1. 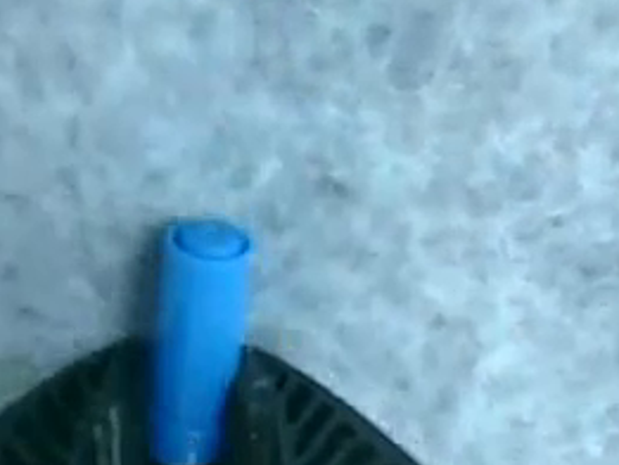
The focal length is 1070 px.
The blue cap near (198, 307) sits 4.2 inches from the camera.
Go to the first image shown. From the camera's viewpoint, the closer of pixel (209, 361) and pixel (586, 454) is pixel (209, 361).
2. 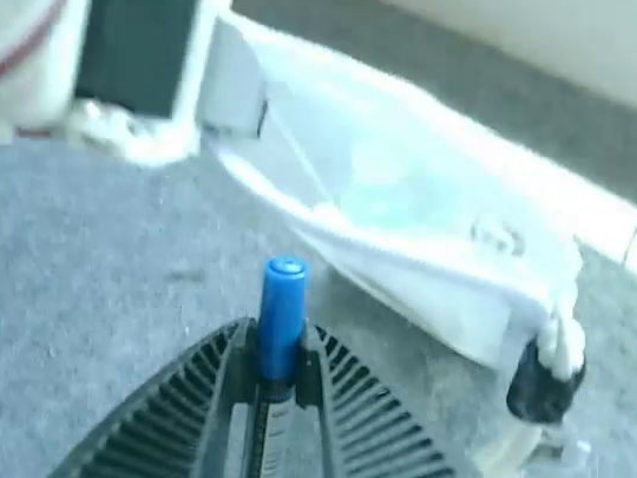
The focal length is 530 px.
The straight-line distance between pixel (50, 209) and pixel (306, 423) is 10.7 inches.
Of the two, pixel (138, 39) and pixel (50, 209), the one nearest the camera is pixel (138, 39).
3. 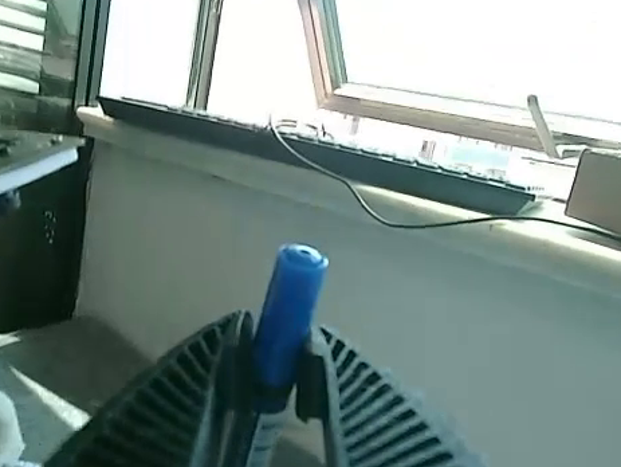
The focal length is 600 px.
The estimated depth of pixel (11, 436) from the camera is 6.2 inches.
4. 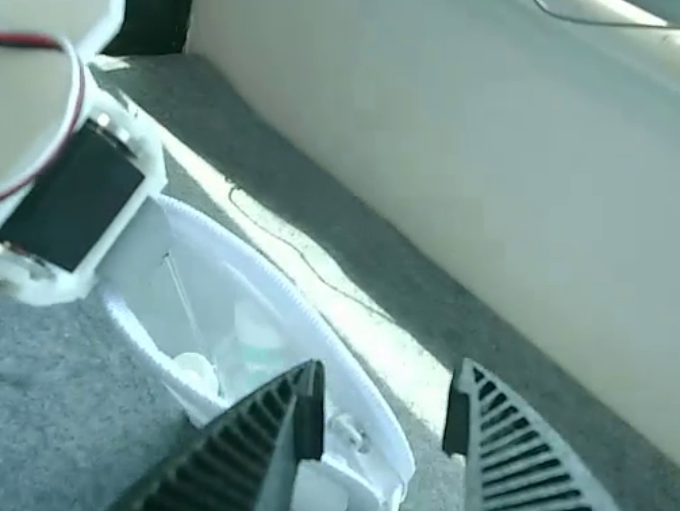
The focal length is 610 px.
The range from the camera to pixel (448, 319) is 20.6 inches.
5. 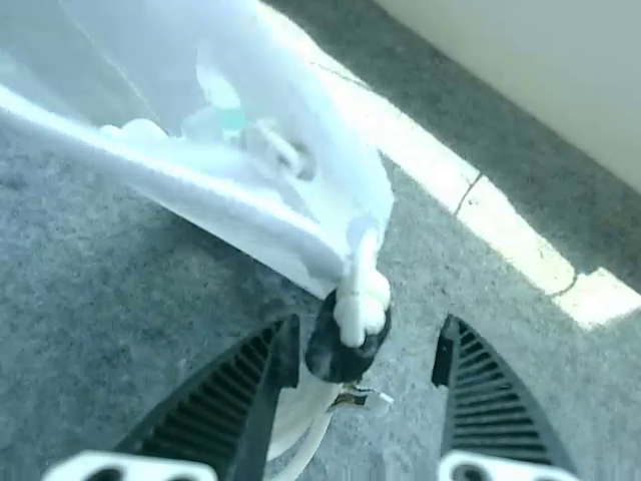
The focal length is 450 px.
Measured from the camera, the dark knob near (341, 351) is 4.8 inches away.
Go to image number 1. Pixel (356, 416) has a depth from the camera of 4.3 inches.
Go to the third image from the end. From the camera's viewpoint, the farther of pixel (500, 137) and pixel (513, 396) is pixel (500, 137).
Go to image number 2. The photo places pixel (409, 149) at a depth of 6.3 inches.
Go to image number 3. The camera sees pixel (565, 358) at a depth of 16.9 inches.
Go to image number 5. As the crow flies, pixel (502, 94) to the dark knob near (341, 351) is 14.7 inches.
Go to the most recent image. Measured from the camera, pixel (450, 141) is 14.6 inches away.
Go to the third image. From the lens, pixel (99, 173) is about 29.3 inches away.
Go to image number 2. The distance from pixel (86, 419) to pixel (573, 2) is 18.8 inches.
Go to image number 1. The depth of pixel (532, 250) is 4.4 inches.
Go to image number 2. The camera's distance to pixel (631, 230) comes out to 14.7 inches.
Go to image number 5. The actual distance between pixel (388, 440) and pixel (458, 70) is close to 13.2 inches.
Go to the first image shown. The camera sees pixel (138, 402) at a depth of 4.5 inches.
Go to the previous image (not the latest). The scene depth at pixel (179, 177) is 22.3 inches.
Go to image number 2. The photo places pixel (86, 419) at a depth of 12.3 inches.
